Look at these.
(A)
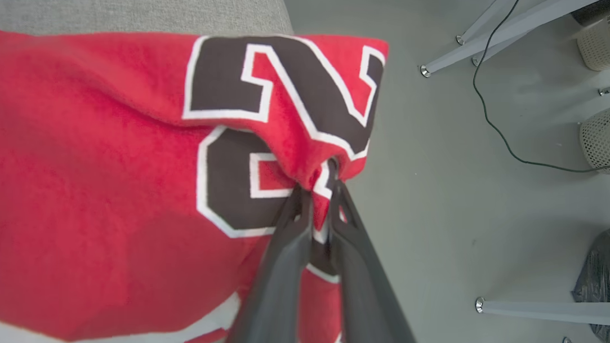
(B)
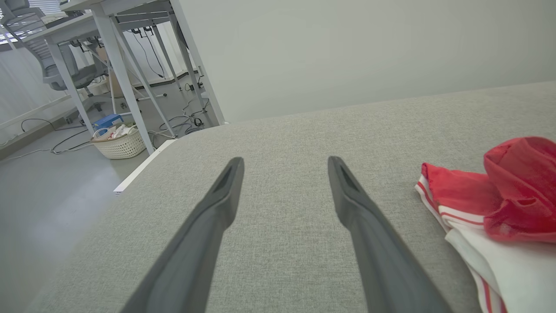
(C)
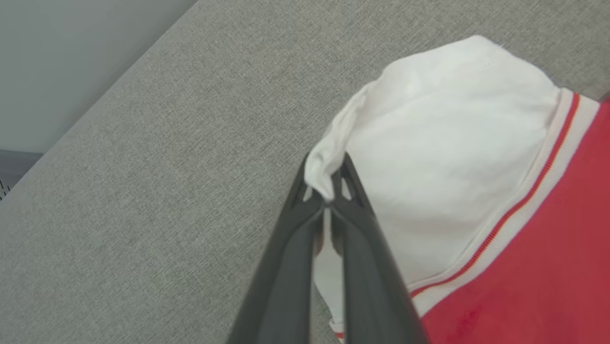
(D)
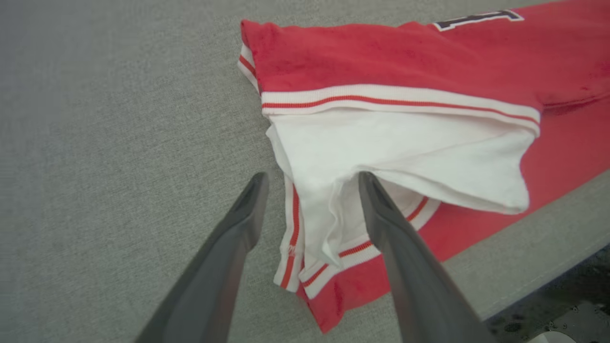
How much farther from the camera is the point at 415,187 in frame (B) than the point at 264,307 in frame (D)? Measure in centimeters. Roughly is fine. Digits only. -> 8
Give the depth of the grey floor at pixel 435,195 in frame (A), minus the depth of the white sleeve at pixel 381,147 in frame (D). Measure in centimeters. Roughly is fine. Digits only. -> 66
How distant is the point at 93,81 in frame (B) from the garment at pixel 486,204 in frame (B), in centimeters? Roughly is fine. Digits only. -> 318
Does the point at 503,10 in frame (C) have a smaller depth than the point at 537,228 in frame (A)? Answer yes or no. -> yes
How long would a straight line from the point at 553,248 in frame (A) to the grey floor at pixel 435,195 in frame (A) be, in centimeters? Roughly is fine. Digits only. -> 50
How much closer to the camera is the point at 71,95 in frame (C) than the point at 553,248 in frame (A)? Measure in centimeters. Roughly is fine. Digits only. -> 42
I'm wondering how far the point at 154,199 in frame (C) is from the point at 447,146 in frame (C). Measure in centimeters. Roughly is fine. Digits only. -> 18
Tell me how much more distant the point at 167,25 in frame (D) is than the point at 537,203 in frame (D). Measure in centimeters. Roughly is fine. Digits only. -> 4
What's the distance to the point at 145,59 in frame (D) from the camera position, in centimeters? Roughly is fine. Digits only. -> 19
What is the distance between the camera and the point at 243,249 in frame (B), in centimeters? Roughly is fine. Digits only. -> 22
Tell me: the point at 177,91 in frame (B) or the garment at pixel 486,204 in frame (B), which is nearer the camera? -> garment at pixel 486,204 in frame (B)
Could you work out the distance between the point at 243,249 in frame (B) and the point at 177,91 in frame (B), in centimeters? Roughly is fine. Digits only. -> 265
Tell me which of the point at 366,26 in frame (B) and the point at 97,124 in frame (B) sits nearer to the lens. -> point at 366,26 in frame (B)
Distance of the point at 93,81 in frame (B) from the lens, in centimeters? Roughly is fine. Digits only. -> 229
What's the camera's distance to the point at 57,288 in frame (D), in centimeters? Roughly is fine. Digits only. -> 14
